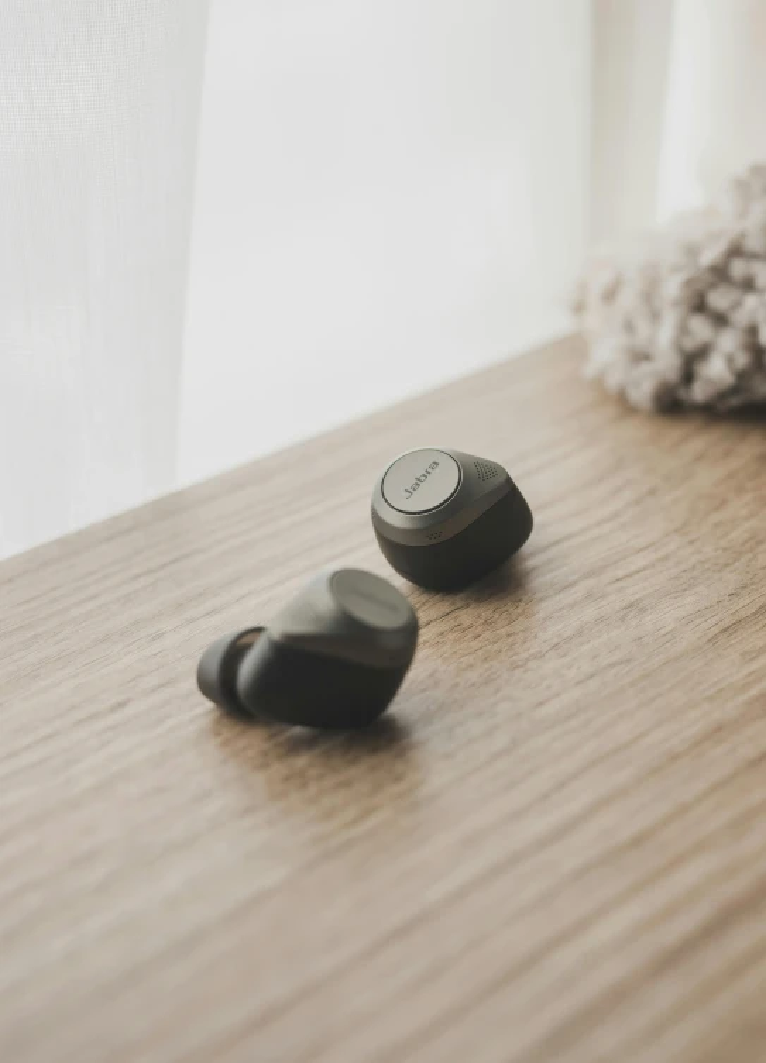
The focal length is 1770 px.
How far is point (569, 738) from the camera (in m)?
0.212
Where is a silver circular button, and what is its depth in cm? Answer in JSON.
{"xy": [421, 481], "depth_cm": 23.7}
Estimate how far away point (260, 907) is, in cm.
19.2
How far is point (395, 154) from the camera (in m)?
0.309
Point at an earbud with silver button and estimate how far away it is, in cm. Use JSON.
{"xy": [447, 516], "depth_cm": 23.3}
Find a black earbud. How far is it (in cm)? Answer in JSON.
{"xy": [319, 656], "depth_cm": 20.6}
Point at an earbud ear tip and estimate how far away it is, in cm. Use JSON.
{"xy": [226, 670], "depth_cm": 21.5}
